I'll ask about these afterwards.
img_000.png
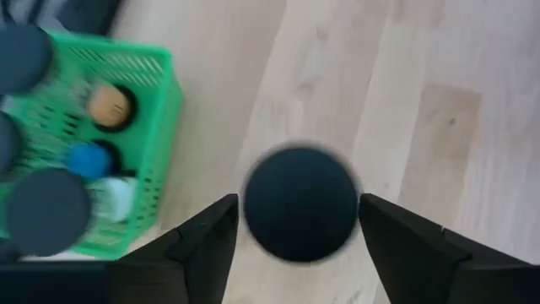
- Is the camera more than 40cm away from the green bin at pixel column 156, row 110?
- no
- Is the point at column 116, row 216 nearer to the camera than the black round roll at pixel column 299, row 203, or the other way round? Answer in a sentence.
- Between the black round roll at pixel column 299, row 203 and the point at column 116, row 216, the lens is nearest to the black round roll at pixel column 299, row 203.
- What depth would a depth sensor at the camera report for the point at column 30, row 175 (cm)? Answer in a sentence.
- The range from the camera to the point at column 30, row 175 is 13.1cm.
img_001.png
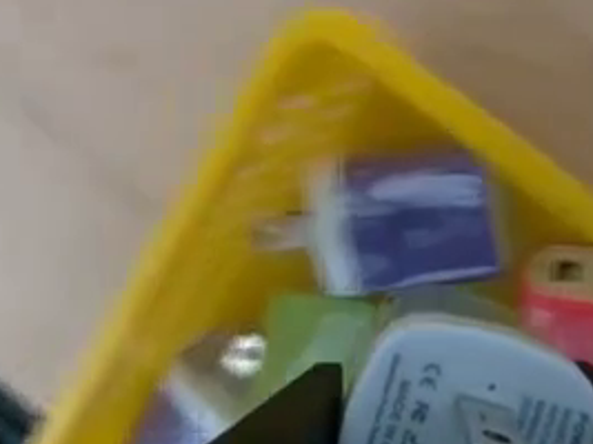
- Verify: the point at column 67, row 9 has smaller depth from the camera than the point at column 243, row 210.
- no
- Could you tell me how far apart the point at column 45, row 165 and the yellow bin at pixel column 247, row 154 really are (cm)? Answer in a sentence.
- As the crow flies, the point at column 45, row 165 to the yellow bin at pixel column 247, row 154 is 9.6cm.
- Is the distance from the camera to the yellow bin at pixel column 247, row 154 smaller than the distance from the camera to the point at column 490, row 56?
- yes
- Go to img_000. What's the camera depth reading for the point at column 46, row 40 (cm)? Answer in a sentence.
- In camera coordinates, the point at column 46, row 40 has a depth of 14.5cm.
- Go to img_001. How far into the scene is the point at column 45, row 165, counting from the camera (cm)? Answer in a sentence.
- The distance between the lens and the point at column 45, row 165 is 19.1cm.
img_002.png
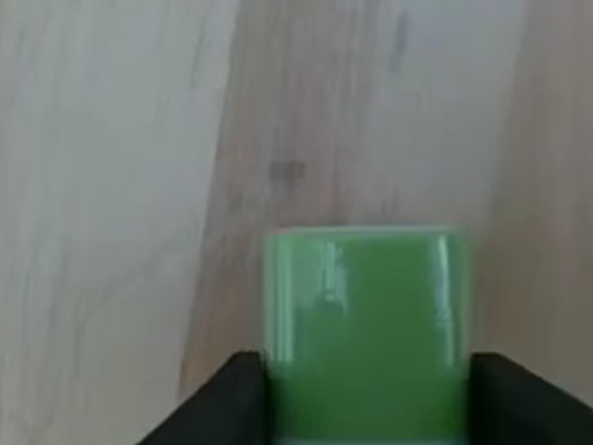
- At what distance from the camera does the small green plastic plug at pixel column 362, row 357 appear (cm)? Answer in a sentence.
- Relative to the camera, the small green plastic plug at pixel column 362, row 357 sits at a depth of 9.5cm.
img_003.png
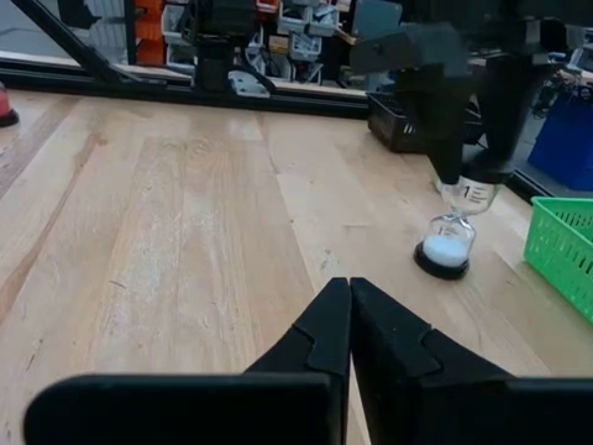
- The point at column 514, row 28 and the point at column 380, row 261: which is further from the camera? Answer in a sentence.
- Of the point at column 514, row 28 and the point at column 380, row 261, the one with the larger depth is the point at column 380, row 261.
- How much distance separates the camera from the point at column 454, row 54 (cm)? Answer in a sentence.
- The range from the camera to the point at column 454, row 54 is 21.1cm.
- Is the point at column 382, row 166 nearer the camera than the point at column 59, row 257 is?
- no
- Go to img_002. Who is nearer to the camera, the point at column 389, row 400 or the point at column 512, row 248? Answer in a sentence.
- Between the point at column 389, row 400 and the point at column 512, row 248, the lens is nearest to the point at column 389, row 400.
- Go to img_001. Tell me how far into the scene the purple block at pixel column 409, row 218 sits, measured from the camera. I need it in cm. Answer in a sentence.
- The image puts the purple block at pixel column 409, row 218 at a depth of 11.1cm.
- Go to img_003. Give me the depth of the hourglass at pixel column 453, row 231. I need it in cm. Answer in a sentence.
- The image puts the hourglass at pixel column 453, row 231 at a depth of 31.4cm.
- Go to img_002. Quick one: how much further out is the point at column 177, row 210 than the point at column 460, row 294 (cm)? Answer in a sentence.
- The range offset of the point at column 177, row 210 beyond the point at column 460, row 294 is 2.7cm.
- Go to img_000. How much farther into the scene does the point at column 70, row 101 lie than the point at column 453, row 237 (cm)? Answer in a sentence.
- The distance from the camera to the point at column 70, row 101 minus the distance to the point at column 453, row 237 comes out to 14.0cm.
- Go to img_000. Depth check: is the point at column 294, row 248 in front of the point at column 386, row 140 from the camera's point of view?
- yes
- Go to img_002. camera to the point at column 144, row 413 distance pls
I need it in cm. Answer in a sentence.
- The camera's distance to the point at column 144, row 413 comes out to 12.5cm.
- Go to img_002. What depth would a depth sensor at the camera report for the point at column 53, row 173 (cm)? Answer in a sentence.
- The point at column 53, row 173 appears at a camera distance of 12.4cm.
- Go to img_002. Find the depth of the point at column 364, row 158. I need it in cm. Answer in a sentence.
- The point at column 364, row 158 lies at roughly 12.1cm from the camera.
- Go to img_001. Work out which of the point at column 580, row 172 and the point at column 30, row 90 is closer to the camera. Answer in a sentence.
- In the depth comparison of the point at column 580, row 172 and the point at column 30, row 90, the closer one is the point at column 580, row 172.
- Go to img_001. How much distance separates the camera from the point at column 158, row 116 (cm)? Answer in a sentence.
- The z-distance from the camera to the point at column 158, row 116 is 17.4cm.
